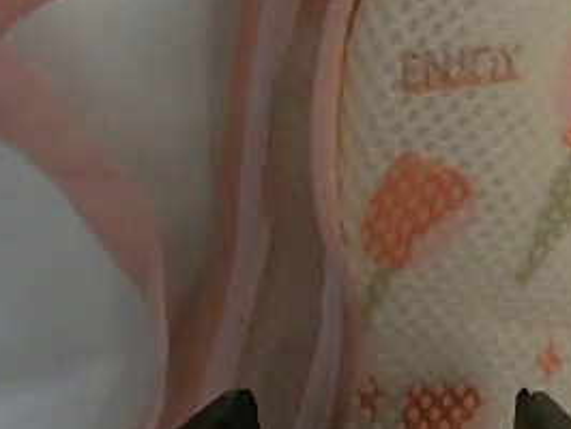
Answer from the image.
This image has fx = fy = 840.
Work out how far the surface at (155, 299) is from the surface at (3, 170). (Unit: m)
It's about 0.042 m.
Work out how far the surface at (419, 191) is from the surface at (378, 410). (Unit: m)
It's about 0.041 m.
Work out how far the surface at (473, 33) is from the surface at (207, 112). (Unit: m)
It's about 0.073 m.
